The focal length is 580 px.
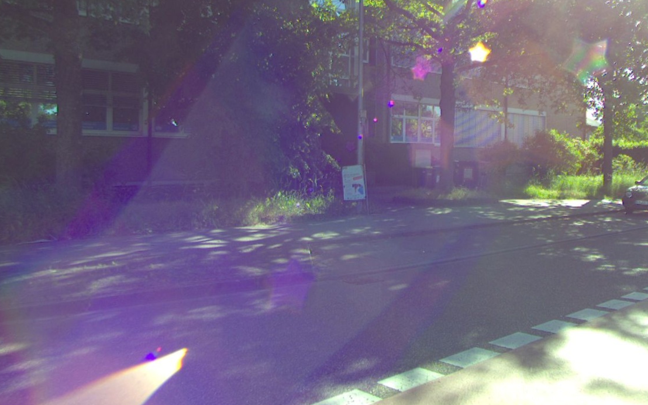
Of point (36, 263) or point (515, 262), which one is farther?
point (515, 262)

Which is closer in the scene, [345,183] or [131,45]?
[345,183]

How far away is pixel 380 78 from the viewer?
2798cm

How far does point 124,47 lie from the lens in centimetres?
1725

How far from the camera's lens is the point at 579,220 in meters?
15.4

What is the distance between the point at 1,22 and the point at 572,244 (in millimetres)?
15180

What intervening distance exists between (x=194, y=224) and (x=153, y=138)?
33.0ft

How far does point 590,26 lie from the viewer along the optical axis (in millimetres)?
15102

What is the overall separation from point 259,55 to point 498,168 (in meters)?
17.5

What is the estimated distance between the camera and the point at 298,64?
14.6 m

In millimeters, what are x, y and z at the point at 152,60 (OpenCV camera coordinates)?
(-4995, -3986, 16700)

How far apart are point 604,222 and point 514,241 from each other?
192 inches

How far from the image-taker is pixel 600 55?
15.6 meters

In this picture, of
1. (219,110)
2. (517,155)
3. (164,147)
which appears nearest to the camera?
(219,110)

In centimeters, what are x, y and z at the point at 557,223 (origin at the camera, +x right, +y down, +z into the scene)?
(580, 50, 1451)

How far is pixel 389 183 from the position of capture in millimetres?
23622

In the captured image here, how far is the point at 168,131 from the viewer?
20.9m

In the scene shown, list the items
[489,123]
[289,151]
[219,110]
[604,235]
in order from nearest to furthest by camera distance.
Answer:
[604,235] → [219,110] → [289,151] → [489,123]

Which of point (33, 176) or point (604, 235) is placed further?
point (604, 235)

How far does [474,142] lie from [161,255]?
27.5 meters

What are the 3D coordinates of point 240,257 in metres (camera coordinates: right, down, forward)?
(-1.19, 0.75, 8.41)

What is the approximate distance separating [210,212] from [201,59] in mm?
5133

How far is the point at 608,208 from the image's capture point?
18.3 meters
